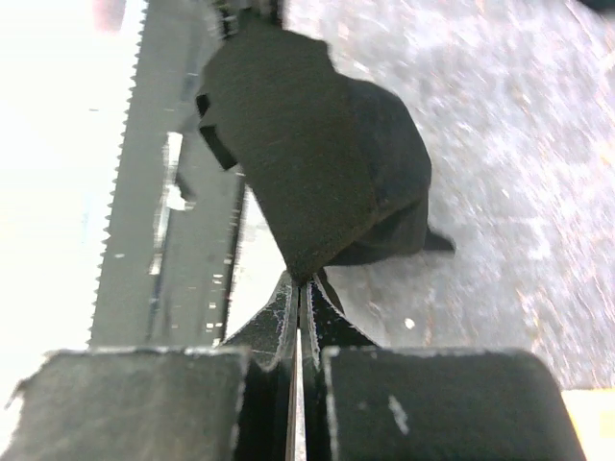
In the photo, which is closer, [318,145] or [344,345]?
[344,345]

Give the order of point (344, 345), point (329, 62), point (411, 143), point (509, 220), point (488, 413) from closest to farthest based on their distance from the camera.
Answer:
point (488, 413)
point (344, 345)
point (329, 62)
point (411, 143)
point (509, 220)

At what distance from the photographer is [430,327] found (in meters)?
0.307

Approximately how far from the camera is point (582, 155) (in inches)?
12.37

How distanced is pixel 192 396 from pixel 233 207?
0.301 meters

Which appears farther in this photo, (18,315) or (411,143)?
(18,315)

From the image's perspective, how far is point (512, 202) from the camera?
313 millimetres

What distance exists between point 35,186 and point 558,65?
47.7 centimetres

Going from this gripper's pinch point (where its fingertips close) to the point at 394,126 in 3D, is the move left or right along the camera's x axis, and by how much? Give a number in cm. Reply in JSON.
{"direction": "right", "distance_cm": 3.6}

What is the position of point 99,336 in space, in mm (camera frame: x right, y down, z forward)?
(-175, 90, 317)

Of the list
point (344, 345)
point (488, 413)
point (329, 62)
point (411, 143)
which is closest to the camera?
point (488, 413)

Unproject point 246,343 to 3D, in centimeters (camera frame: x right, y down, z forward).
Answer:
(-1.3, 2.4, 8.1)

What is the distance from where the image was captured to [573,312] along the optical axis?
0.302 m

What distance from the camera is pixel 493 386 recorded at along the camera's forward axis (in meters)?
0.032

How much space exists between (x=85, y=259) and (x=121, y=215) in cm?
5.0

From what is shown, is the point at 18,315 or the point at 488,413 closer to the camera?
the point at 488,413

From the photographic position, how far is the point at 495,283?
1.008 feet

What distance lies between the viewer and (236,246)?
0.323 meters

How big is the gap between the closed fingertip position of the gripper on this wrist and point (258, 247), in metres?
0.177

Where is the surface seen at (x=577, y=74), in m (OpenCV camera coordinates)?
(0.235, -0.136, 0.322)

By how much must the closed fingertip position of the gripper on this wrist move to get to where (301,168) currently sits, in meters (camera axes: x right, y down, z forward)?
(0.001, -0.039, -0.040)

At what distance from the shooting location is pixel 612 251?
305 millimetres

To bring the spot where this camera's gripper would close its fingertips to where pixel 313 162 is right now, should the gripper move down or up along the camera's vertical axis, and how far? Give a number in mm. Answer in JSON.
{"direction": "up", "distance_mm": 41}

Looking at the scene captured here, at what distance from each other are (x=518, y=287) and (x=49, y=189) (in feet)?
1.360

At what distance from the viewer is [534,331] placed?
0.990ft

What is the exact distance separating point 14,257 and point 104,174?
0.108 meters

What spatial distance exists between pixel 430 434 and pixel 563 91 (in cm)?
38.5
